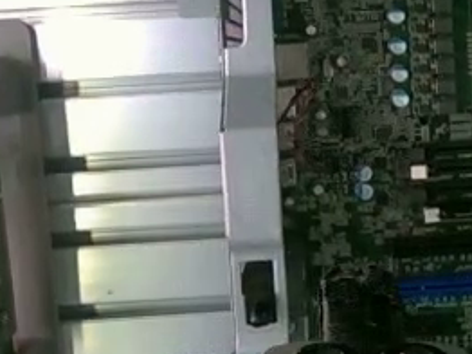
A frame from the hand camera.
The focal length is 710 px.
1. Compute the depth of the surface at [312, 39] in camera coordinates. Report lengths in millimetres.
Approximately 351 mm
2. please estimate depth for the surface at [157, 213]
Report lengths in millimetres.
Approximately 393 mm
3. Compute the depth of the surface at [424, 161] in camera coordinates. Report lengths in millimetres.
Approximately 338 mm
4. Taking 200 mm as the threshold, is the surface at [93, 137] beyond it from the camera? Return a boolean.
True
